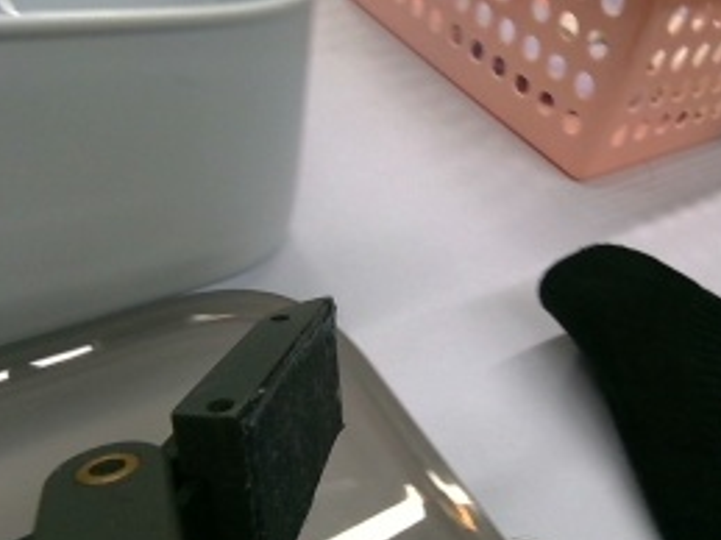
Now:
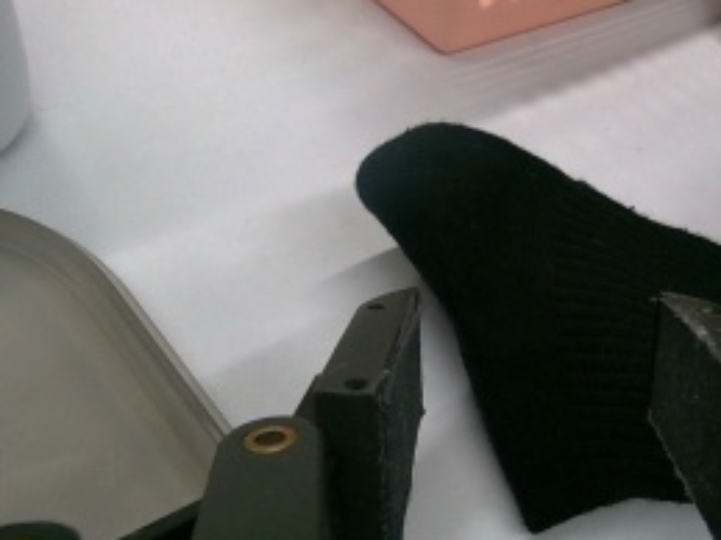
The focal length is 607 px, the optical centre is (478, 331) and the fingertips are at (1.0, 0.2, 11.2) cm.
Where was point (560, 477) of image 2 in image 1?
[710, 527]
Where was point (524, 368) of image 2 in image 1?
[674, 439]
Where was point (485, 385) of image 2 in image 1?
[640, 451]
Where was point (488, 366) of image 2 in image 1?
[645, 436]
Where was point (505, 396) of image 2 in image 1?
[657, 461]
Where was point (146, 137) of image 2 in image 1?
[363, 244]
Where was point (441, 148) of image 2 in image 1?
[608, 264]
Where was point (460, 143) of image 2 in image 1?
[622, 260]
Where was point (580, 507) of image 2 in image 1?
out of view
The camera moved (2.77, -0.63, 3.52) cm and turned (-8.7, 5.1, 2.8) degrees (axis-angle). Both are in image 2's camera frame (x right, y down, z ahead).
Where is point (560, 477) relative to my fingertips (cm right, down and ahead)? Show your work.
In image 1: (710, 527)
Lens distortion: small
Corrected for the turn = (710, 527) rotated by (8.7, -5.1, -2.8) degrees = (650, 416)
Parallax in x = 650 - 560 = 90 px
Pixels from centre = 650 - 478 = 172 px
Depth = (focal length * move right - pixels from centre * move ahead) / parallax = (607 * 2.77 - 172 * 3.52) / 90 = (1681.39 - 605.44) / 90 = 1075.95 / 90 = 12.0 cm
Right of the camera = (x - centre x) * depth / focal length = (560 - 478) * 12.0 / 607 = 1.6 cm
Down from the camera = (y - centre y) * depth / focal length = (477 - 331) * 12.0 / 607 = 2.9 cm
Offset = (right, down, depth) - fingertips = (1.6, 2.9, 12.0) - (1.0, 0.2, 11.2) = (0.6, 2.7, 0.8) cm
Would the fingertips close on that exact spot? no
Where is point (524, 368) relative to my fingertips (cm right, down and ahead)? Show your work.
In image 1: (674, 439)
Lens distortion: small
Corrected for the turn = (674, 439) rotated by (8.7, -5.1, -2.8) degrees = (616, 336)
Parallax in x = 616 - 524 = 92 px
Pixels from centre = 616 - 478 = 138 px
Depth = (focal length * move right - pixels from centre * move ahead) / parallax = (607 * 2.77 - 138 * 3.52) / 92 = (1681.39 - 485.76) / 92 = 1195.63 / 92 = 13.0 cm
Right of the camera = (x - centre x) * depth / focal length = (524 - 478) * 13.0 / 607 = 1.0 cm
Down from the camera = (y - centre y) * depth / focal length = (368 - 331) * 13.0 / 607 = 0.8 cm
Offset = (right, down, depth) - fingertips = (1.0, 0.8, 13.0) - (1.0, 0.2, 11.2) = (0.0, 0.6, 1.8) cm
Would the fingertips close on that exact spot? maybe
